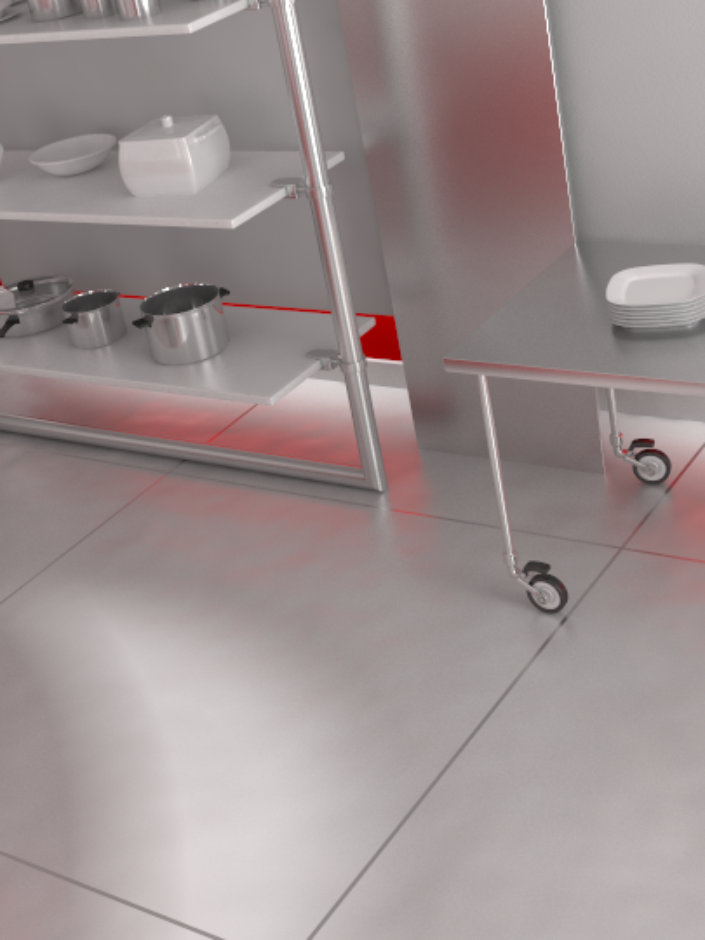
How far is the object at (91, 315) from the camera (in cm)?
478.8
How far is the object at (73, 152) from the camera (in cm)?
468.7
